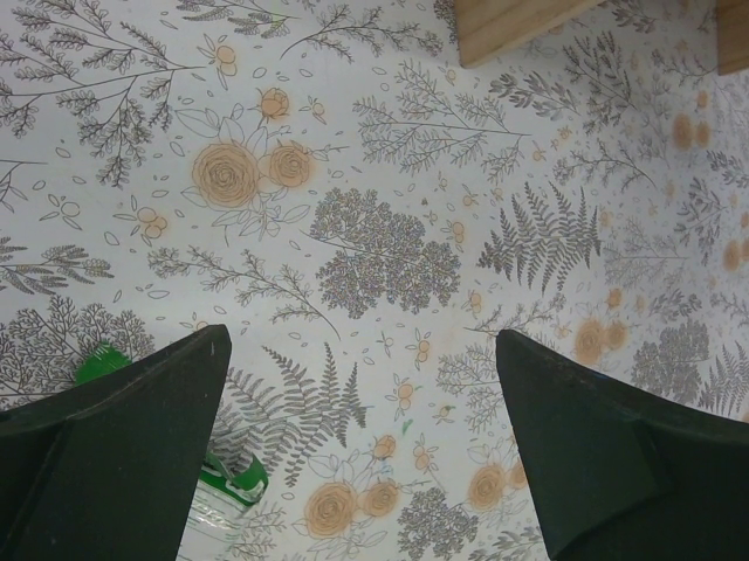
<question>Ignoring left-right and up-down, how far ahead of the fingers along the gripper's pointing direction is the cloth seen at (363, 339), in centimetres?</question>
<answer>9.7</answer>
